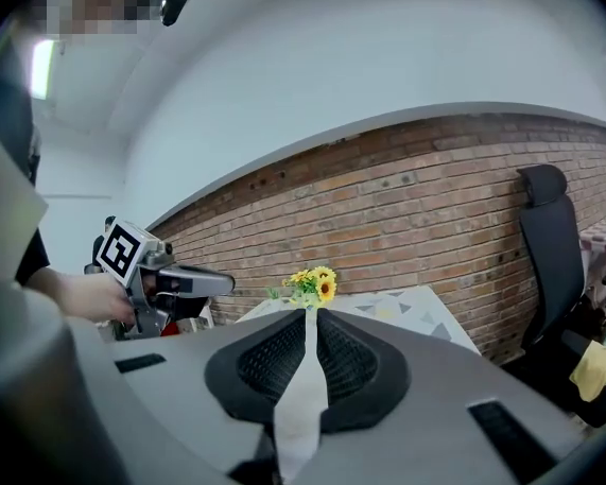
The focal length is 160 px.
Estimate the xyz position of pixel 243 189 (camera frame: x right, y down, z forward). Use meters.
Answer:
(-0.333, -0.292, 0.842)

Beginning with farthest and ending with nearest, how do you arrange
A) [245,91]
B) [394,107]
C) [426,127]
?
[245,91] > [426,127] > [394,107]

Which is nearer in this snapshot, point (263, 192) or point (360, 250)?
point (360, 250)

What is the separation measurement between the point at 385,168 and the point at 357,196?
0.17 m

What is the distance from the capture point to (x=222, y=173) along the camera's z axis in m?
0.71

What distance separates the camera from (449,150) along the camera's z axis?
0.45 meters

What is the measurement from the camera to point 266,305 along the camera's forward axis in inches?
30.66

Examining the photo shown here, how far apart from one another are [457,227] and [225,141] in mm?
1130

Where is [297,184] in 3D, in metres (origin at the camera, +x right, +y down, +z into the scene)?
(-0.027, -0.271, 0.718)

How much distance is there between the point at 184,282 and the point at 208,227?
3.152 ft

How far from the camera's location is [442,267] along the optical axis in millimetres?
524

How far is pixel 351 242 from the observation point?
25.93 inches

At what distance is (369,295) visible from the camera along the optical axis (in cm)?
63.2

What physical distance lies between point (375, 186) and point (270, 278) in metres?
0.68

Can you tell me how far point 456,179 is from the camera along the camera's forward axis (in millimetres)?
455

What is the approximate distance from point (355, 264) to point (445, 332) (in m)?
0.42

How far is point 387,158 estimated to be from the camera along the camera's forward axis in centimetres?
55.4

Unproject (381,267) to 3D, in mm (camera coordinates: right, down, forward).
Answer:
(327, 109, 624)

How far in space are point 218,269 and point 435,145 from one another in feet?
4.43

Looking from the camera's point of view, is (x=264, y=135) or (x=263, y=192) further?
(x=263, y=192)

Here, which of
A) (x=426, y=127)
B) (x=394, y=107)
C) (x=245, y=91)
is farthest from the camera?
(x=245, y=91)

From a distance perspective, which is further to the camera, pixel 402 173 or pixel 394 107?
pixel 402 173

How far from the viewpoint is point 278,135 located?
57.6cm
